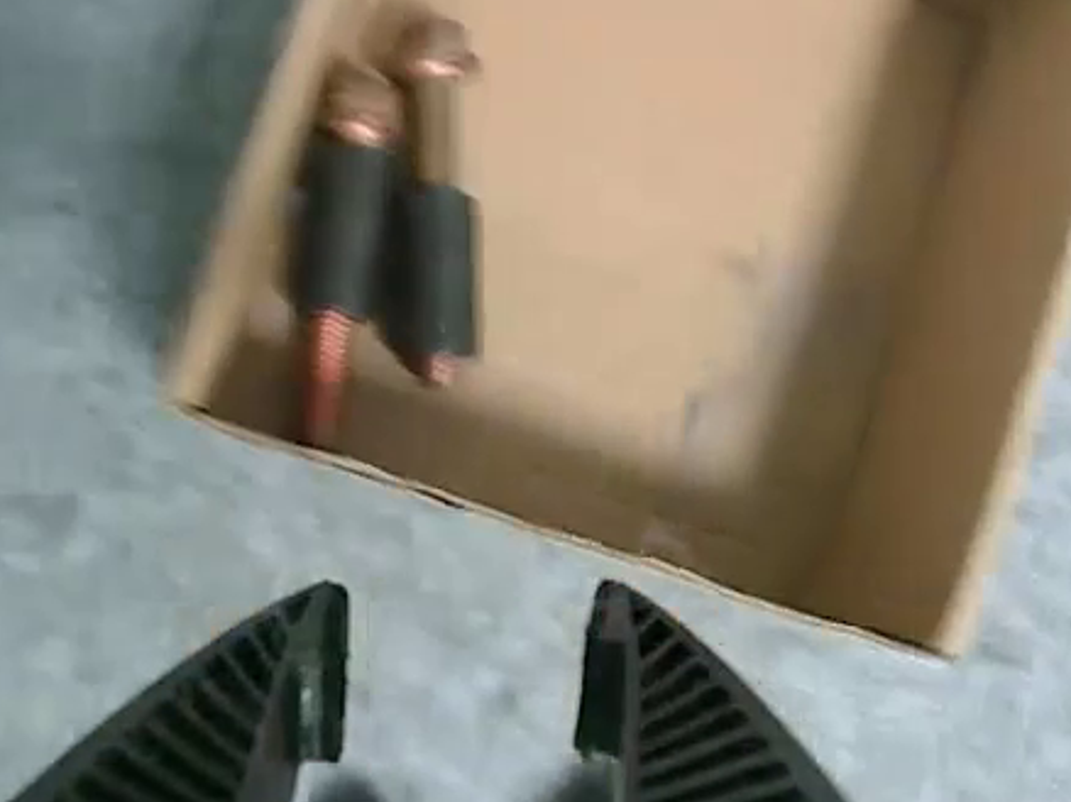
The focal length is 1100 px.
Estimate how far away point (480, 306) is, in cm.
23.9
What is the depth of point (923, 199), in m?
0.256
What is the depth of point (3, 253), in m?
0.224
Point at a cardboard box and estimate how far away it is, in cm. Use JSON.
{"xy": [793, 103], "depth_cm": 25.3}
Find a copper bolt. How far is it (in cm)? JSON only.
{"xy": [436, 57], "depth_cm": 22.3}
